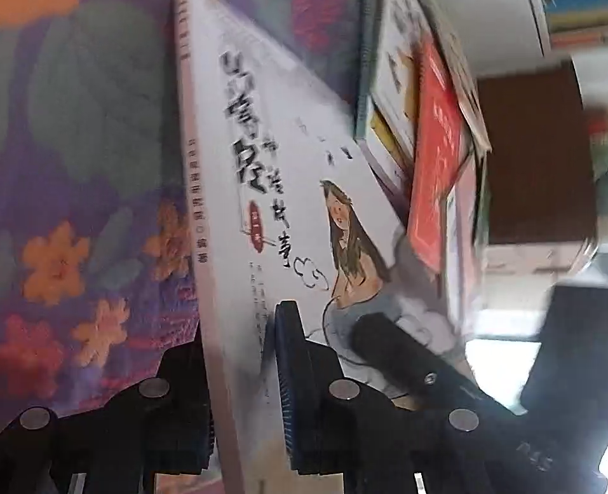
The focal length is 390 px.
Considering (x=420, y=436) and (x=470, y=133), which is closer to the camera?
(x=420, y=436)

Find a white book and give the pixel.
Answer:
(251,196)

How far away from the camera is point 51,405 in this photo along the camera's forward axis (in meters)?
0.109

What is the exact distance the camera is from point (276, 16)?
0.666 ft

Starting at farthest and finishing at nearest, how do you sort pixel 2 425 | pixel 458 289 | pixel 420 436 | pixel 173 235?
pixel 458 289
pixel 173 235
pixel 2 425
pixel 420 436

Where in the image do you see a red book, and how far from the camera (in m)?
[435,170], 0.363 m

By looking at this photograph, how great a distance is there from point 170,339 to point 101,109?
0.315ft

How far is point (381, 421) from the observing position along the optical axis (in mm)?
73

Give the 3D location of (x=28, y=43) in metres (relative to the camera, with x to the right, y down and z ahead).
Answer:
(-0.093, -0.069, 0.096)

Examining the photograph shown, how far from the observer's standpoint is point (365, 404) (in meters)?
0.078

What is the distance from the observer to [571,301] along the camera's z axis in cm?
16.6

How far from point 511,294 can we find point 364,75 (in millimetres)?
1792

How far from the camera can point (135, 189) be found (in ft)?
0.449

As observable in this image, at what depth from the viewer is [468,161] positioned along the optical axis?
491 mm

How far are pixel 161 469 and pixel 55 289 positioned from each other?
77mm

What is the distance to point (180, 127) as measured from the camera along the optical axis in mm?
153

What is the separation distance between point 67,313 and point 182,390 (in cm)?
6.3

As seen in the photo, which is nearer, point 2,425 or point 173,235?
point 2,425

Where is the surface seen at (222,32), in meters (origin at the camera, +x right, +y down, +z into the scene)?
(-0.035, -0.096, 0.154)
